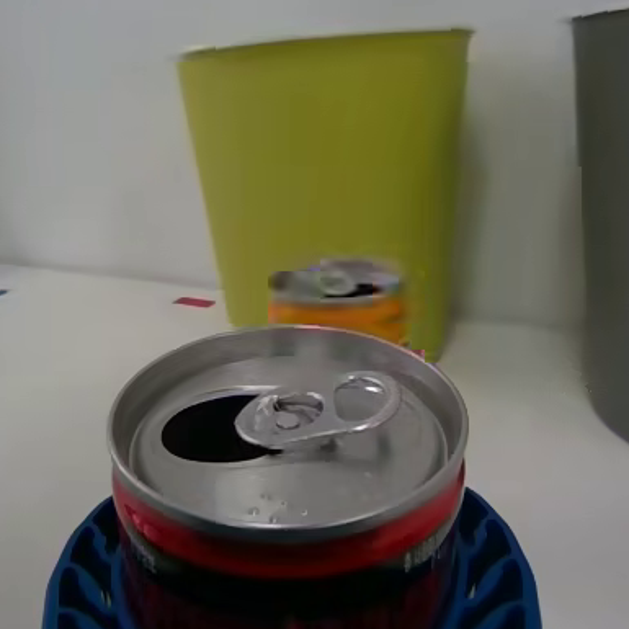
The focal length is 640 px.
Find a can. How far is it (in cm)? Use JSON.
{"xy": [374, 298], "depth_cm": 22.7}
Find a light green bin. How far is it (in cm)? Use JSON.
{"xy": [294, 152], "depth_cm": 36.9}
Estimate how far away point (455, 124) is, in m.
0.405
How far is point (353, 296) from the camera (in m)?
0.229
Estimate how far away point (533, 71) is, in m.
0.465
